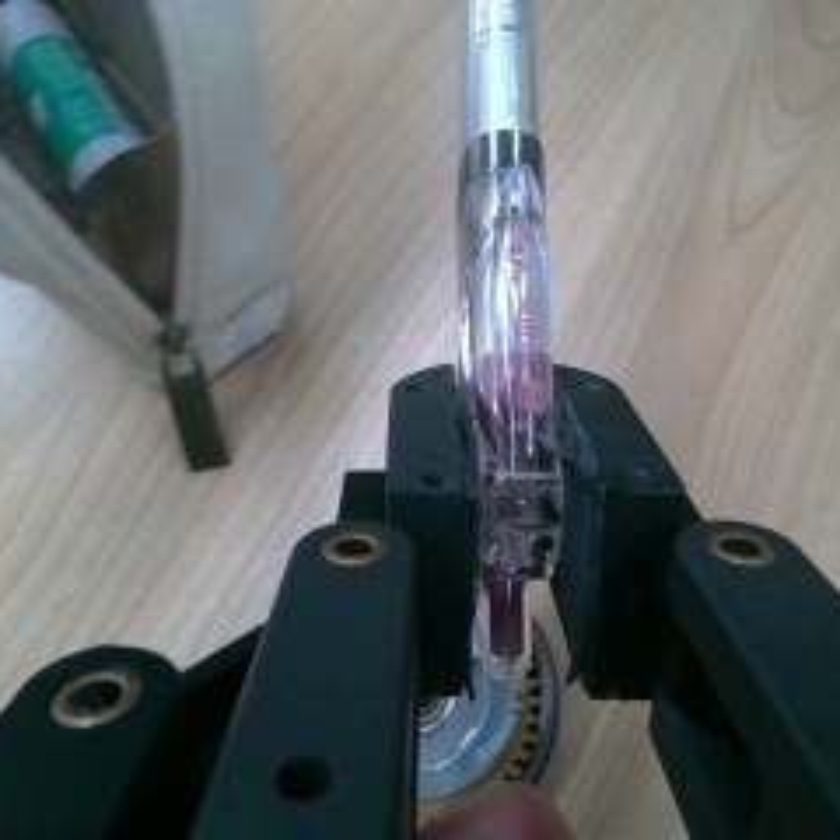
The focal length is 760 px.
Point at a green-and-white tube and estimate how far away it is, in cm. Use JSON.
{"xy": [57, 92], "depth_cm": 21.1}
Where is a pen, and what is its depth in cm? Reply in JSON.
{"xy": [505, 334], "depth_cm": 9.0}
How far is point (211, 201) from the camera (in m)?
0.145
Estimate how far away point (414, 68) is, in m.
0.233
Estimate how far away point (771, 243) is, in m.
0.184
